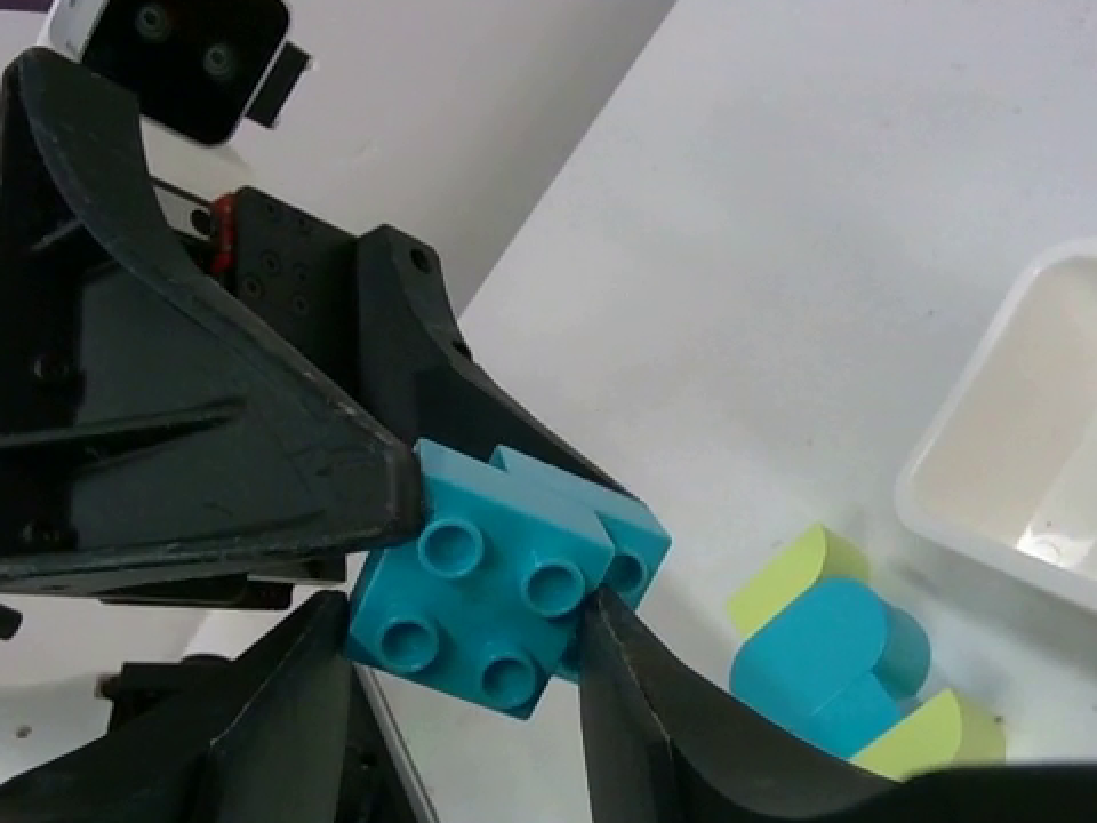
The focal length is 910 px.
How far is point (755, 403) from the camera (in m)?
0.409
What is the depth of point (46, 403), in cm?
15.7
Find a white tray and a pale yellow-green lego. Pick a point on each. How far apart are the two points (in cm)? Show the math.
White tray: at (1066, 469), depth ≈ 28.9 cm
Pale yellow-green lego: at (821, 552), depth ≈ 31.5 cm
Difference in the image plane ≈ 7.6 cm
Depth difference = 31.5 - 28.9 = 2.6 cm
Distance = √(difference in the image plane² + depth difference²) = √(7.6² + 2.6²) = 8.0 cm
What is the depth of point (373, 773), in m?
0.487
